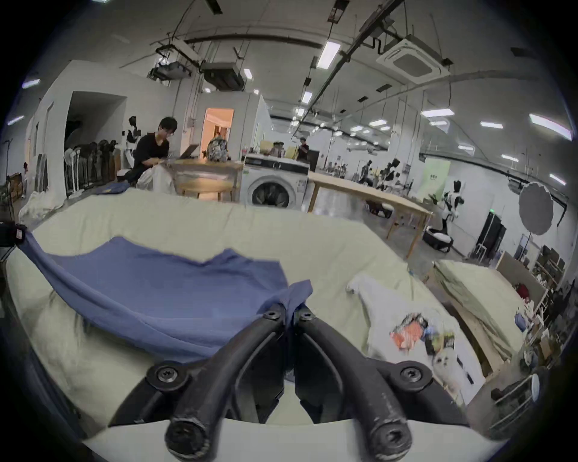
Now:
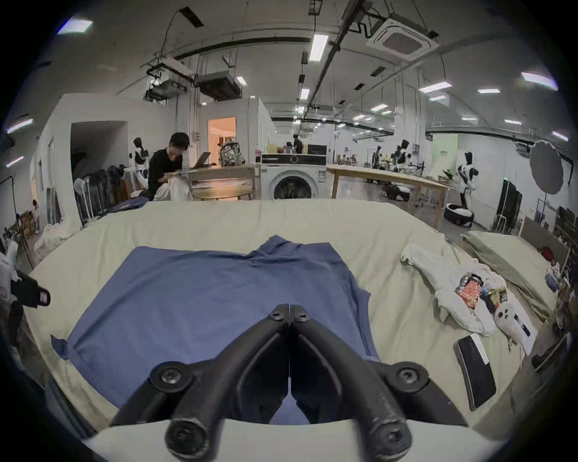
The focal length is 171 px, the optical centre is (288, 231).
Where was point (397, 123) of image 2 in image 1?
[392, 141]
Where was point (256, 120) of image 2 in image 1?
[254, 115]
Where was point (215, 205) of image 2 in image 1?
[189, 204]
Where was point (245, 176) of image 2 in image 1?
[229, 173]
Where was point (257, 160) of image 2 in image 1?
[242, 159]
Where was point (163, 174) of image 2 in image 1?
[150, 159]
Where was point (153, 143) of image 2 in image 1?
[148, 123]
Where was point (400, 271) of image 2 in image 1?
[342, 300]
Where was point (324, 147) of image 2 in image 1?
[317, 153]
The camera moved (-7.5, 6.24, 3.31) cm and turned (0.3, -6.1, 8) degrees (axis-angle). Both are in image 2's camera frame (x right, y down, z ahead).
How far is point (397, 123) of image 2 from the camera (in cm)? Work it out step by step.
In image 1: (392, 141)
Lens distortion: too large to triangulate
Depth ≈ 485.4 cm
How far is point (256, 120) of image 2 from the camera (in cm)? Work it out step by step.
In image 1: (254, 115)
Lens distortion: too large to triangulate
Depth ≈ 530.6 cm
